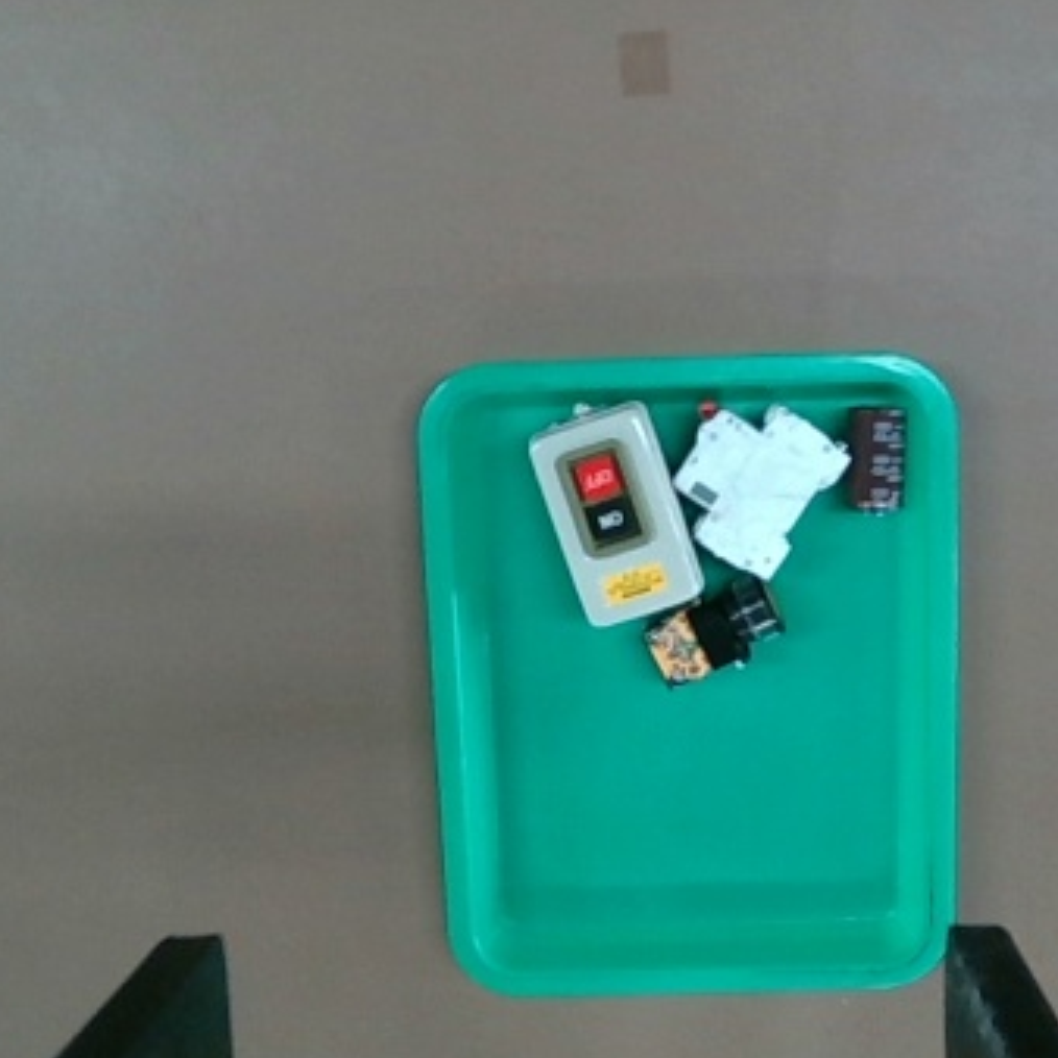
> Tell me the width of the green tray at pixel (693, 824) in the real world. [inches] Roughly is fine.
11 in wide.
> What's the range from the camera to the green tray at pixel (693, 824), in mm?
It's roughly 652 mm from the lens.
